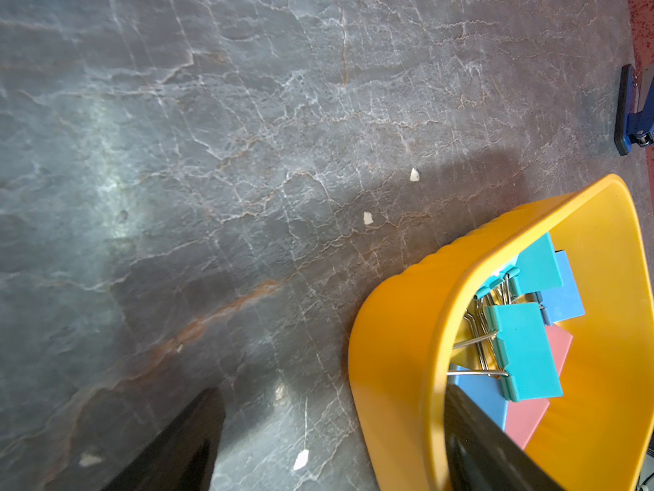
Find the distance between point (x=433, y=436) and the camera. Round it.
About 3 in.

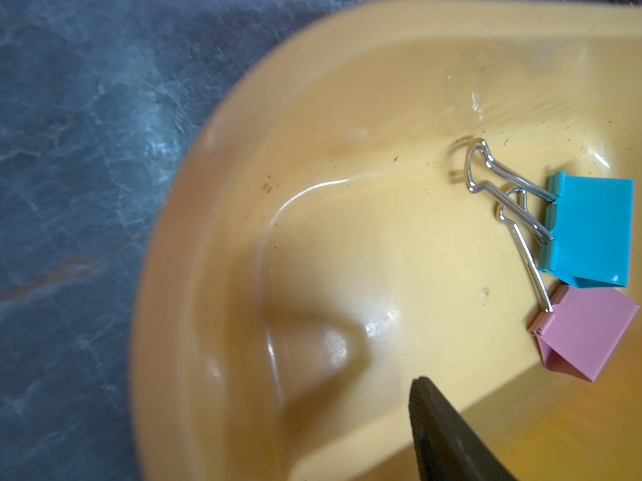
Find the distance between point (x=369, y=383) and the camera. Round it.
About 4 in.

